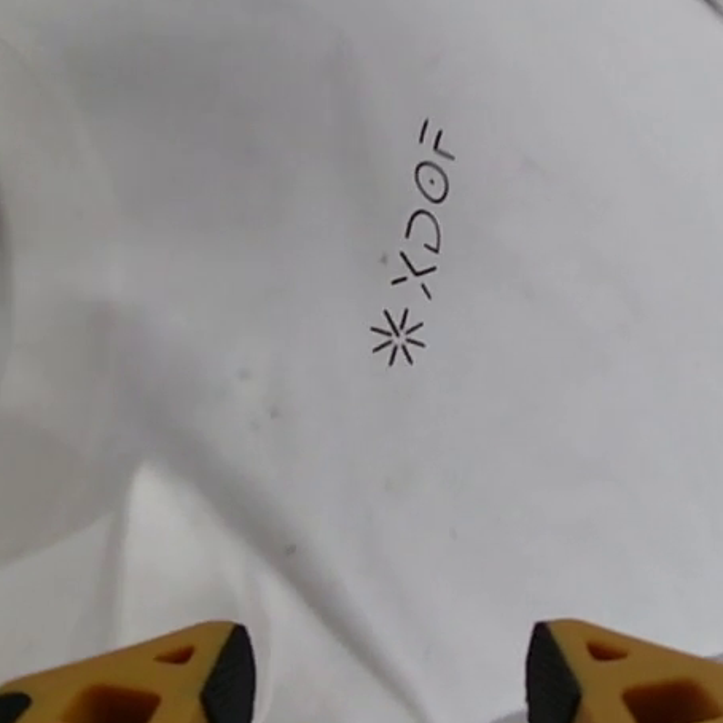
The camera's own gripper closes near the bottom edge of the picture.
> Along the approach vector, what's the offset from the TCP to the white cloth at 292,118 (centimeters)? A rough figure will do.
Estimated 14 cm.
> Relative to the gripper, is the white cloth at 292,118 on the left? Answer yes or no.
yes
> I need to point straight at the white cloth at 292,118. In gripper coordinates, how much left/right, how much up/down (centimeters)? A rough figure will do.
Move the gripper 2 cm left and 6 cm up.
